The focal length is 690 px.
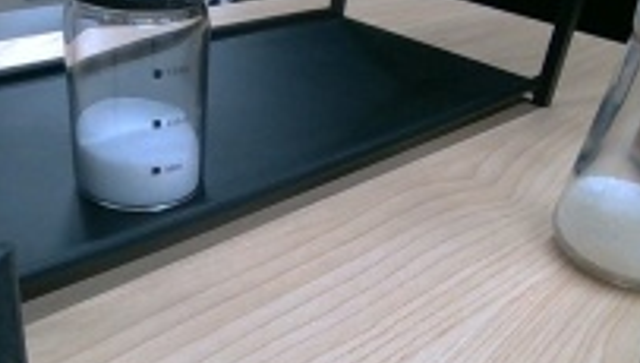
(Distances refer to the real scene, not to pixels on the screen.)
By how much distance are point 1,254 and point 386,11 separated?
2.625ft

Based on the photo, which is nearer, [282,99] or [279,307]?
[279,307]

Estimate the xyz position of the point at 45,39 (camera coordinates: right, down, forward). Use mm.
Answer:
(-247, -128, 605)

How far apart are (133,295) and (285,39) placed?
0.388 m

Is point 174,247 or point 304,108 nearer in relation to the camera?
point 174,247

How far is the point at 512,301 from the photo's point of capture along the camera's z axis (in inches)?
13.36

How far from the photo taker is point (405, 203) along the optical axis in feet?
1.371

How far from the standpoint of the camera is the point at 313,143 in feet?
1.475

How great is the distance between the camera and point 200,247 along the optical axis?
13.79 inches

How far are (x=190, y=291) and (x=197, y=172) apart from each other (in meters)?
0.079

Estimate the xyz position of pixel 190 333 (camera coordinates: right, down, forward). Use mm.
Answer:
(-57, 66, 291)

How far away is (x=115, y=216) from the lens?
348 millimetres

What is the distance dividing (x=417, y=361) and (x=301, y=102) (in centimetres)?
26.2

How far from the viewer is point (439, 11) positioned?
87.3cm

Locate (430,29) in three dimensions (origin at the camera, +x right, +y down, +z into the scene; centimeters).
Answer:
(11.9, -16.6, 78.4)

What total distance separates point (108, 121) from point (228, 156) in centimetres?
10.2

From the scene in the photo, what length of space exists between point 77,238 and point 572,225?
256mm

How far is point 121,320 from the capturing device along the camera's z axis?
0.960ft

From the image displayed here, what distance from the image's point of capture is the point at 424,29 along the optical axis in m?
0.782

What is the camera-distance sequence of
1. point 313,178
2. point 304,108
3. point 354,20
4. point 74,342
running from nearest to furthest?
point 74,342 < point 313,178 < point 304,108 < point 354,20

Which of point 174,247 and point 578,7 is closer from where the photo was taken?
point 174,247

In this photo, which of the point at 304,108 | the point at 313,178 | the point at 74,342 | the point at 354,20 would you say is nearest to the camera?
the point at 74,342

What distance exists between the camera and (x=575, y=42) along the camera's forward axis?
0.797 meters
